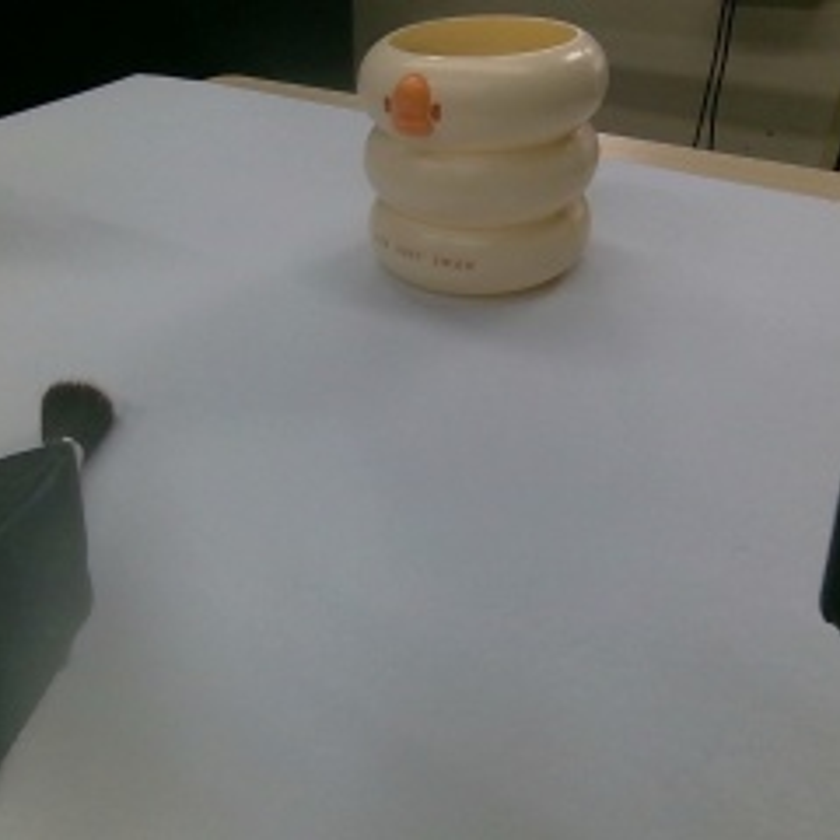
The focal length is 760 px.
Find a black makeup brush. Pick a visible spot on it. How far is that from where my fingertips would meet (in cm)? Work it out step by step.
Where the fingertips would meet: at (443, 477), depth ≈ 11.2 cm
Black makeup brush: at (78, 414), depth ≈ 26.3 cm
Ahead = object depth − fingertip depth = 26.3 − 11.2 = 15.1 cm
Right of the fingertips ≈ -11.4 cm
Down from the fingertips ≈ -1.0 cm
Distance = √(ahead² + right² + down²) = √(15.1² + (-11.4)² + (-1.0)²) = 18.9 cm
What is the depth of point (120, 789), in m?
0.174
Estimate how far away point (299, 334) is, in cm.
32.6
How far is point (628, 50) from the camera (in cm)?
147.6
